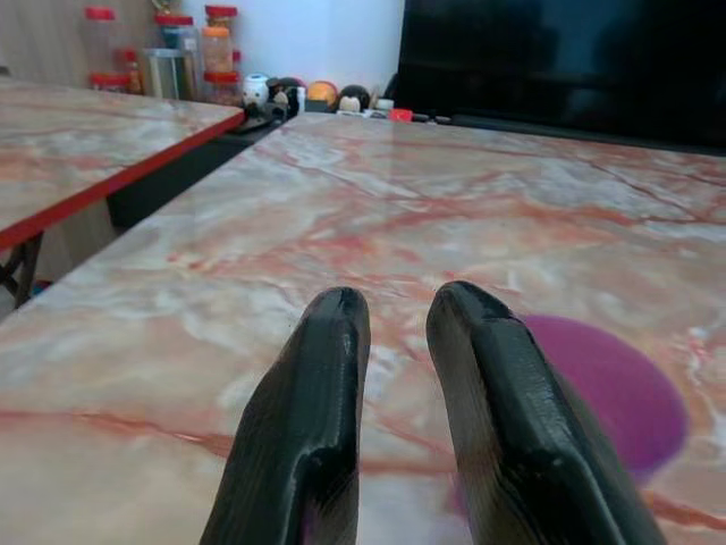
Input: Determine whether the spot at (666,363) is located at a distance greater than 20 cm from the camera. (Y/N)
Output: Y
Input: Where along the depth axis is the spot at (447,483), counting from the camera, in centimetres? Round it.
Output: 22
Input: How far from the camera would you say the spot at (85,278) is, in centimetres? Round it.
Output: 35
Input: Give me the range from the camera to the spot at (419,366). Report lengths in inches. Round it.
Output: 11
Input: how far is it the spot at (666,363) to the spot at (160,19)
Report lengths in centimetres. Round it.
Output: 149
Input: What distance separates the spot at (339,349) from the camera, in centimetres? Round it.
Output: 7
